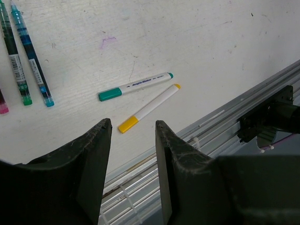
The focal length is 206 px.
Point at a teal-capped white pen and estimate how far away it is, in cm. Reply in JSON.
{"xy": [144, 82], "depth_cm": 30.7}
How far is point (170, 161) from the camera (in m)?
0.078
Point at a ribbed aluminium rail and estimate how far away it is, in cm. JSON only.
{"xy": [222, 117], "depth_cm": 43.2}
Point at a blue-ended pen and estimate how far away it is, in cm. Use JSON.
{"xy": [32, 57], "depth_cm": 22.9}
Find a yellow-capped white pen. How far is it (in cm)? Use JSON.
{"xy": [156, 101], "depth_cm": 32.8}
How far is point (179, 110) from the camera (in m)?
0.365
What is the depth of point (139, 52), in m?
0.302
